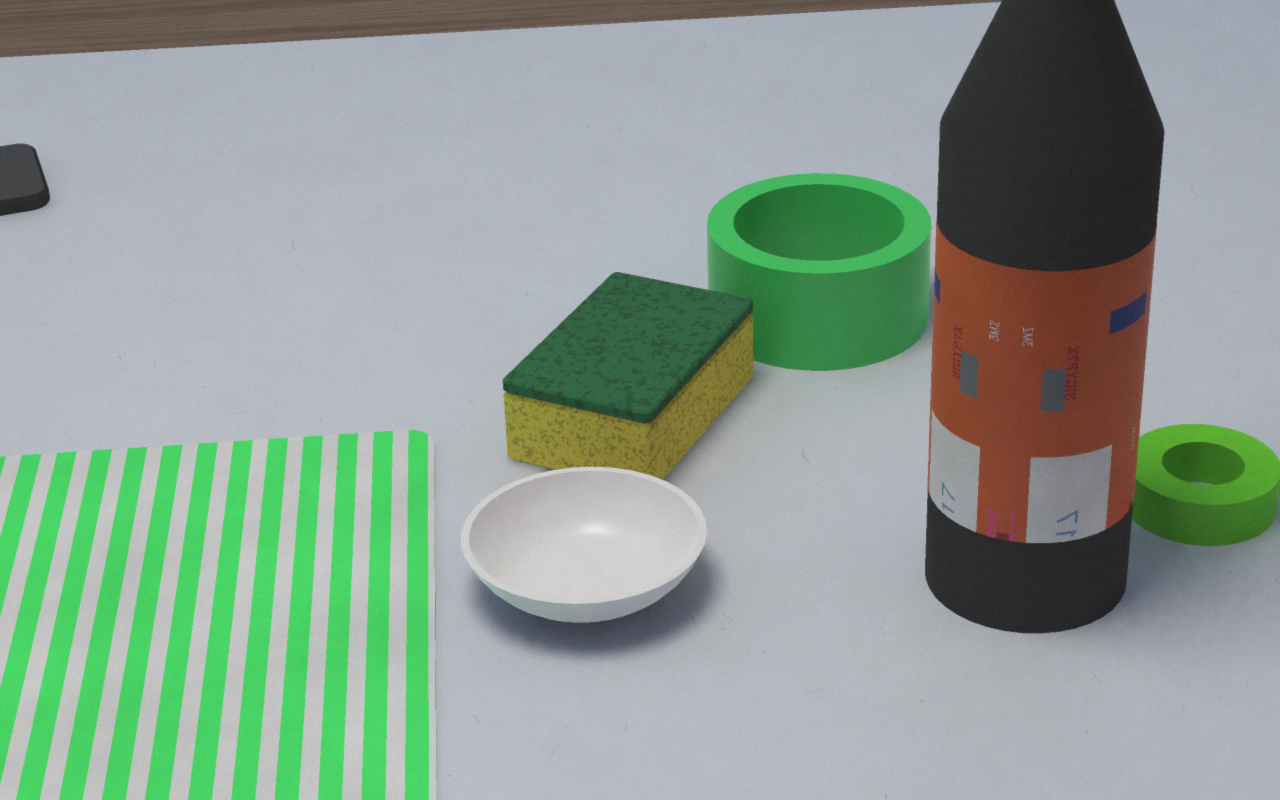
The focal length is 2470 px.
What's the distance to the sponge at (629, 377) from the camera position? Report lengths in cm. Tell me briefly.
Estimated at 100 cm.

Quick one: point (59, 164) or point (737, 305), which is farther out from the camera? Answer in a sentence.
The farther one is point (59, 164).

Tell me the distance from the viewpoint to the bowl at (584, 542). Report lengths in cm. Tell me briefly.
Around 96 cm.

